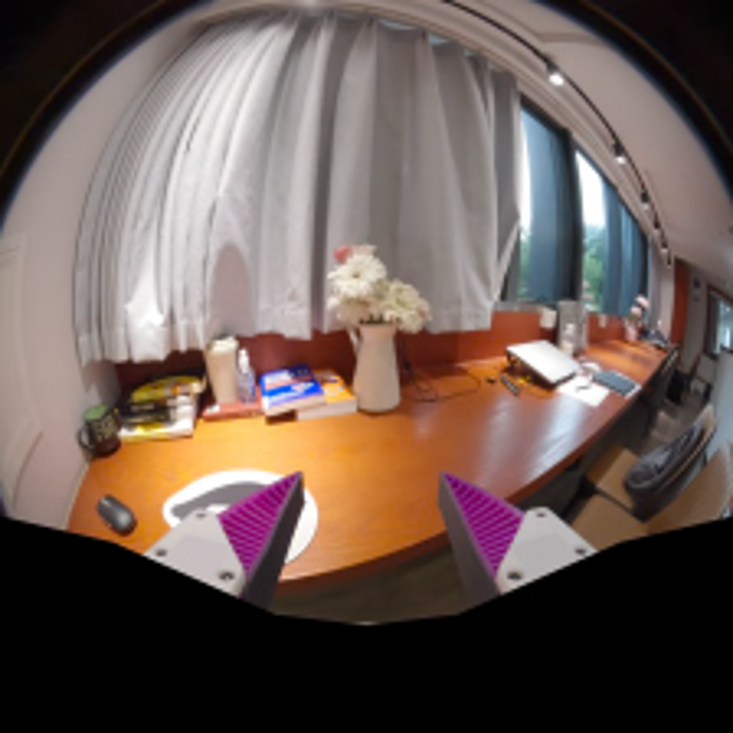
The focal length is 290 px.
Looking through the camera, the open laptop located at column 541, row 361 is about ninety-four centimetres away.
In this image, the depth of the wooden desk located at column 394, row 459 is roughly fifty-four centimetres.
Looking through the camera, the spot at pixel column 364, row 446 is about fifty-eight centimetres away.
